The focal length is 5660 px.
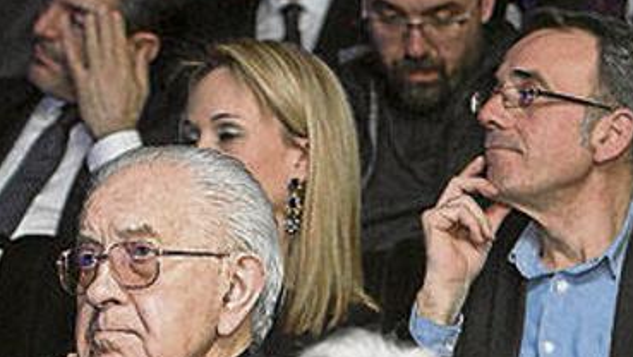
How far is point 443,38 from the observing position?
1204 cm

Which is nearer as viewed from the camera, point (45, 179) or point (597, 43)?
point (597, 43)

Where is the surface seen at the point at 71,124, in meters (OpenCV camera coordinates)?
(-0.55, -0.12, 12.77)

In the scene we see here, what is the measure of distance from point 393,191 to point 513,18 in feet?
4.57

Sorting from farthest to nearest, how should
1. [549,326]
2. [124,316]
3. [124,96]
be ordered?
[124,96], [549,326], [124,316]

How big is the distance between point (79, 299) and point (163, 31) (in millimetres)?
4230

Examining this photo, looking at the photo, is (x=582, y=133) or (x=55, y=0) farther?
(x=55, y=0)

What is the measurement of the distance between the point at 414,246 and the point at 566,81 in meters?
0.53

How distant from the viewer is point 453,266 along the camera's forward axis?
9.99 metres

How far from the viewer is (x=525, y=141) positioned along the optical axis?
10.1 meters

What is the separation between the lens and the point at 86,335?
27.7 feet

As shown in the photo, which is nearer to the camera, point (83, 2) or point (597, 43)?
point (597, 43)

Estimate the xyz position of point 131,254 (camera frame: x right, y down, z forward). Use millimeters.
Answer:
(-274, 113, 8373)

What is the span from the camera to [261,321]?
8.57 meters

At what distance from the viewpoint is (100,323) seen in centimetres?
836

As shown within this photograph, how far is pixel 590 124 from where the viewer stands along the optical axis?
10.2 m

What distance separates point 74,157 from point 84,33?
0.32m

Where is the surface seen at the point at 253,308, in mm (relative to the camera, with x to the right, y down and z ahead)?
(-95, 194, 8483)

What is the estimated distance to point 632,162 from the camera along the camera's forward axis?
401 inches

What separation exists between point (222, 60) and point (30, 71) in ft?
9.51

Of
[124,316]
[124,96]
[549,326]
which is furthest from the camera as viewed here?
[124,96]

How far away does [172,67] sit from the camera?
40.7ft

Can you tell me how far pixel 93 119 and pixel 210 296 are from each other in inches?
156
